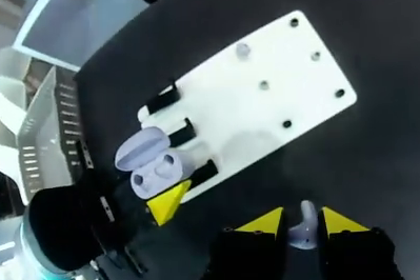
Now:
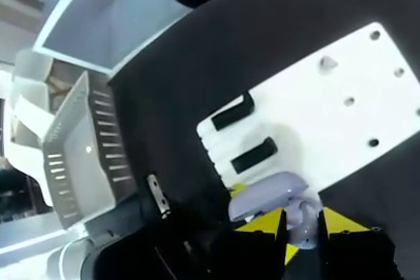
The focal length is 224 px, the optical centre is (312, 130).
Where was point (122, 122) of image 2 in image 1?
[82, 112]
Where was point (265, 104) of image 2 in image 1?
[191, 91]
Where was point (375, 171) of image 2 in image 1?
[290, 152]
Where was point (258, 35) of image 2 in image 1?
[192, 29]
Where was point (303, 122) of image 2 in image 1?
[222, 105]
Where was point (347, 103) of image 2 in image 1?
[262, 87]
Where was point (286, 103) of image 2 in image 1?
[208, 88]
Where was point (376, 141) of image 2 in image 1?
[289, 122]
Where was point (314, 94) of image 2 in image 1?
[232, 79]
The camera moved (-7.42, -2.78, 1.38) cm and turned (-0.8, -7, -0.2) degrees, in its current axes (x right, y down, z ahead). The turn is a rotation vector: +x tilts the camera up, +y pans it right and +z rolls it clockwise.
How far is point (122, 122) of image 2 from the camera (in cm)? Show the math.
Same point in image 1: (82, 112)
Lens distortion: too large to triangulate
Depth ≈ 29.4 cm
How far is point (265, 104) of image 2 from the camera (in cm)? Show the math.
Same point in image 1: (191, 91)
Lens distortion: too large to triangulate
Depth ≈ 28.1 cm
